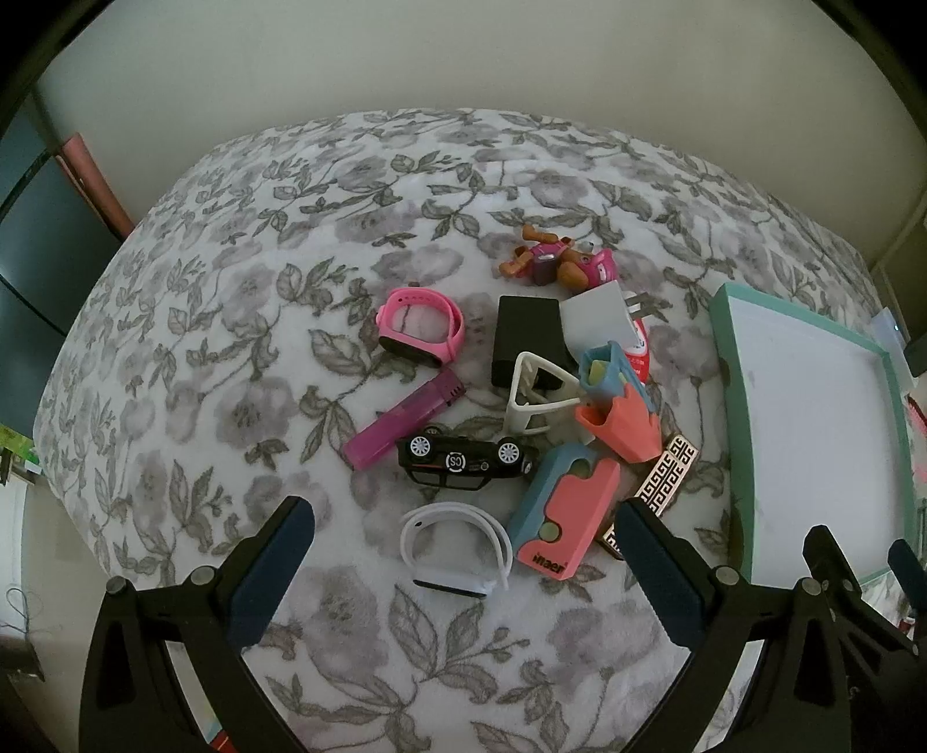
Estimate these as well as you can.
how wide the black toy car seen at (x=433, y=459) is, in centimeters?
Roughly 2.6 centimeters.

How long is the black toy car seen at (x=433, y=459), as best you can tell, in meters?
Roughly 0.067 meters.

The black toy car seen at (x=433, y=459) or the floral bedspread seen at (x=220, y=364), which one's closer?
The black toy car.

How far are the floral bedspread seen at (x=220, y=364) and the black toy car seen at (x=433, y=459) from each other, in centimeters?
Roughly 20.1 centimeters.

